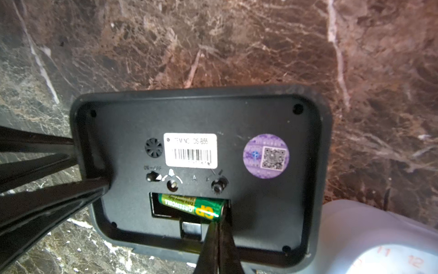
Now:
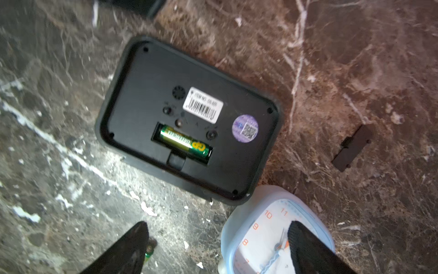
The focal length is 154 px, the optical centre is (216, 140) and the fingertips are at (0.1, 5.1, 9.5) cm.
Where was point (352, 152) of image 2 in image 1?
out of view
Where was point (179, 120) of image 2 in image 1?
[171, 181]
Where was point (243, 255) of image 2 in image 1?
out of view
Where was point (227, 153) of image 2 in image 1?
[254, 200]
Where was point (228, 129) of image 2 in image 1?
[240, 166]
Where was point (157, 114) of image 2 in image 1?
[144, 186]
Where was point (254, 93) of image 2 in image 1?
[258, 97]
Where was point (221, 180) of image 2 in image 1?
[259, 238]
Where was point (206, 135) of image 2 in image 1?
[213, 188]
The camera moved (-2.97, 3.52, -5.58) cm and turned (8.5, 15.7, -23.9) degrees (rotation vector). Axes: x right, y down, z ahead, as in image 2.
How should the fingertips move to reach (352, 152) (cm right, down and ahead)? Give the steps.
In image 1: out of view, so can't triangulate
Estimated depth ≈ 17.7 cm
Right of the camera ≈ 15.7 cm
Down from the camera ≈ 1.2 cm
From the fingertips = (right, down, depth) - fingertips = (15.7, 1.2, 17.7) - (0.1, 5.1, 9.5) = (15.6, -3.9, 8.2) cm
Between the fingers? no
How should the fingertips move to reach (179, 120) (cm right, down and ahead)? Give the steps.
In image 1: (171, 181)
Lens distortion: small
Corrected for the turn = (171, 181) rotated by (-8.5, -15.7, 23.9) degrees = (96, 178)
Parallax in x = 96 - 179 = -83 px
Pixels from centre = 96 - 216 = -120 px
Depth = (focal length · move right - pixels from centre · move ahead) / parallax = (154 · (-2.97) - (-120) · (-5.58)) / (-83) = (-457.38 - 669.6) / (-83) = -1126.98 / (-83) = 13.6 cm
Right of the camera = (x - centre x) · depth / focal length = (179 - 216) · 13.6 / 154 = -3.3 cm
Down from the camera = (y - centre y) · depth / focal length = (120 - 140) · 13.6 / 154 = -1.8 cm
From the fingertips = (right, down, depth) - fingertips = (-3.3, -1.8, 13.6) - (0.1, 5.1, 9.5) = (-3.4, -6.9, 4.1) cm
Between the fingers? no
